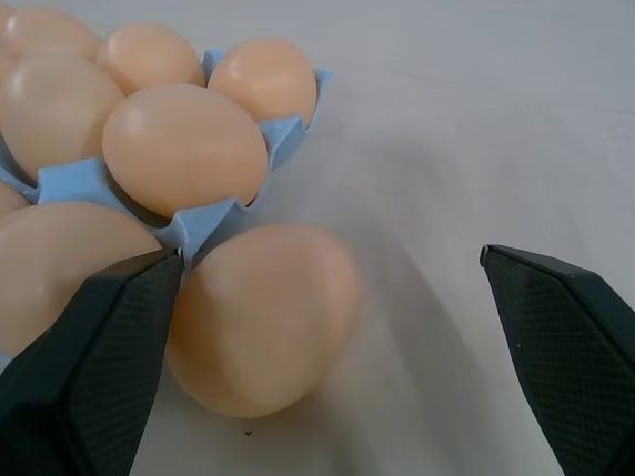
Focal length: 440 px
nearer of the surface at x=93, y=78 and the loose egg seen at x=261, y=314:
the loose egg seen at x=261, y=314
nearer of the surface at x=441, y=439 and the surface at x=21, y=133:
the surface at x=441, y=439
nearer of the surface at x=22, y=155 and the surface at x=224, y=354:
the surface at x=224, y=354
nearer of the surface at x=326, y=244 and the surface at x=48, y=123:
the surface at x=326, y=244
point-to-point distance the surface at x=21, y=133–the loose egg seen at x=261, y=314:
10 cm
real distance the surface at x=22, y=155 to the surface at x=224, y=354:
10 cm
